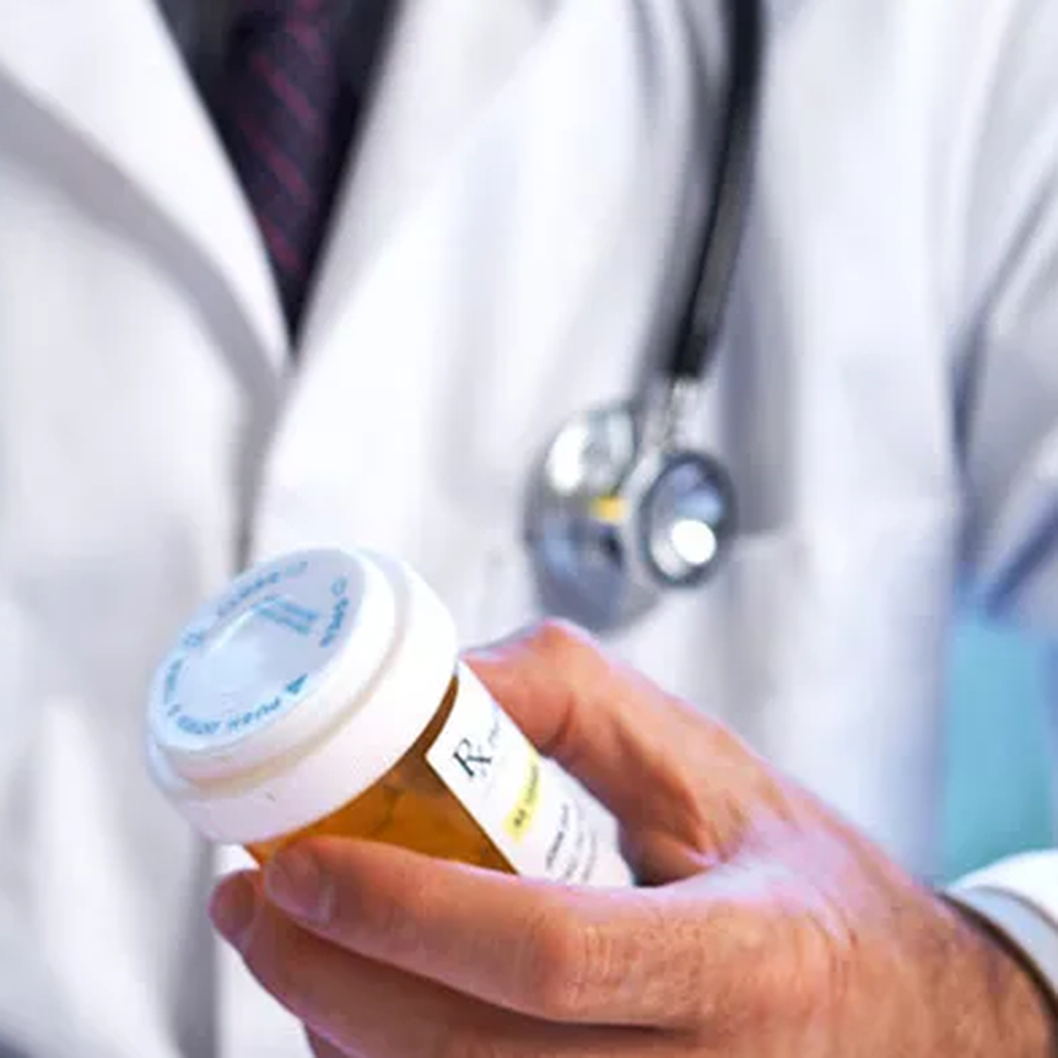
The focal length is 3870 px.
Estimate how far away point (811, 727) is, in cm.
80.6
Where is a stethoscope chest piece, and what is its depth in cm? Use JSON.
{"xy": [627, 511], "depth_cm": 75.8}
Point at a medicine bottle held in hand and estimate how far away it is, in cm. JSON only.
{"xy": [357, 730], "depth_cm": 51.9}
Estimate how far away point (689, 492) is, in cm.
76.4
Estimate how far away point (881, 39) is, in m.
0.811
